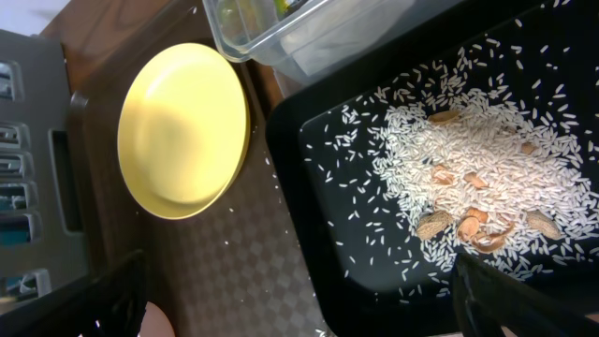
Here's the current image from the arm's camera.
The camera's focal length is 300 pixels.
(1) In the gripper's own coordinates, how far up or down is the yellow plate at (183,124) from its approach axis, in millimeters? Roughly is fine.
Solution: down 25mm
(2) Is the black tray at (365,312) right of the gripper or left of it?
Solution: right
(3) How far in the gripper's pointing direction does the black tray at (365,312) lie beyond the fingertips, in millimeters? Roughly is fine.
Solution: 98mm
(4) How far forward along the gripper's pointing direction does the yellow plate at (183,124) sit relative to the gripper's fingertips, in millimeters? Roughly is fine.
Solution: 248mm
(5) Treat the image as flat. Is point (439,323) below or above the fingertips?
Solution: below
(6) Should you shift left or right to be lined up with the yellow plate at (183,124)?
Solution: left
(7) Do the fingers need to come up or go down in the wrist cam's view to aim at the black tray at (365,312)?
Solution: down
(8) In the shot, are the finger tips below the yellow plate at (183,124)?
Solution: yes
